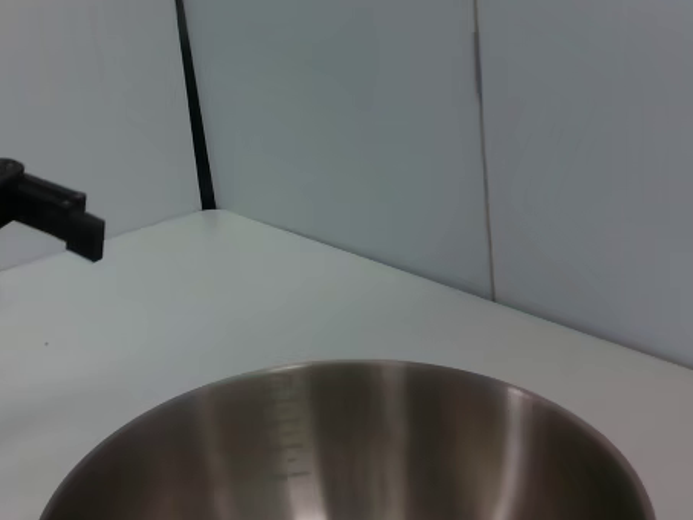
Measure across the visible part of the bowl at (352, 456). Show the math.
Actual size ≈ 20.8 cm
Edge pixels: (91, 452), (620, 452)
Size in pixels = 620 - 91 = 529 px
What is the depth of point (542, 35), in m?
0.604
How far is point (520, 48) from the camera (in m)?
0.621
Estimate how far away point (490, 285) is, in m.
0.708
